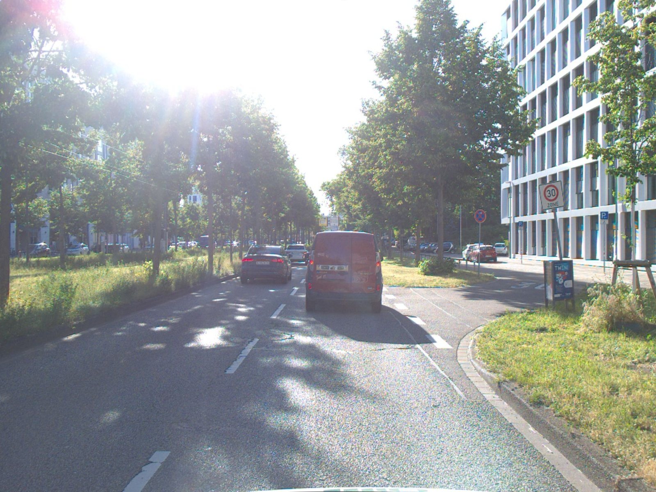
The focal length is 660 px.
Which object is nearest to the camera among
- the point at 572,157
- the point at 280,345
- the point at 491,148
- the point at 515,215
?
the point at 280,345

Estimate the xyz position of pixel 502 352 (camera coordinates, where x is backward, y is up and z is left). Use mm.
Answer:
(-8625, -1330, -2288)

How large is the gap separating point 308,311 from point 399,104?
18.4 m

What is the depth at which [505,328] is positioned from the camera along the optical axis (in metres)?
11.4

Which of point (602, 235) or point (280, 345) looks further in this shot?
point (602, 235)

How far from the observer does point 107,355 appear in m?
9.09

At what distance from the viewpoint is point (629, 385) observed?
6.74m

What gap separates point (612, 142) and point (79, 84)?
32.4ft

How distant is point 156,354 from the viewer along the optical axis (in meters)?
9.08

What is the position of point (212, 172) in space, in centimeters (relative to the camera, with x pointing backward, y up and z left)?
(-3039, 321, 526)

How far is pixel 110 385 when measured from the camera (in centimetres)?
716

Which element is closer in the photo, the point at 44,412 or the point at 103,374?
the point at 44,412

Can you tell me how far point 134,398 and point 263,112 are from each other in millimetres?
27355

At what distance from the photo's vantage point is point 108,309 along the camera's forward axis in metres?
13.0

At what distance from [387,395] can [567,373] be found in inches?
79.6

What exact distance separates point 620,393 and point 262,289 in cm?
1576

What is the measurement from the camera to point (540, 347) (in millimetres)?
9191

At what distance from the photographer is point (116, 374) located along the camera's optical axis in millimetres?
7649

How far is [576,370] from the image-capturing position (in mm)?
7246

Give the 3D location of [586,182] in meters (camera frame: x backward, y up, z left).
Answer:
(-45.00, 4.13, -17.76)

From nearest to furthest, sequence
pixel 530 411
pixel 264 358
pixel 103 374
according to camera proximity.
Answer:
pixel 530 411
pixel 103 374
pixel 264 358

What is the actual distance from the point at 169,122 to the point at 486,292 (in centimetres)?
1152

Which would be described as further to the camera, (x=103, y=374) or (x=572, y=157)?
(x=572, y=157)
